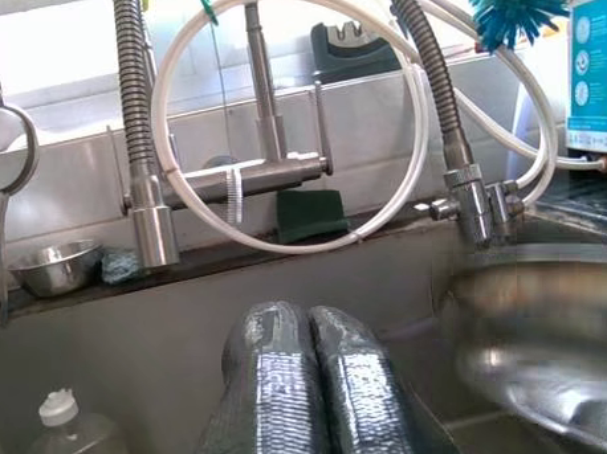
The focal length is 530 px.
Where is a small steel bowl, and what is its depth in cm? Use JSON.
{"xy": [55, 270], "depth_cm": 46.3}
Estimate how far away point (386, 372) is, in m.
0.070
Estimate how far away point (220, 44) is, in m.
0.484
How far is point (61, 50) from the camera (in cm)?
53.6
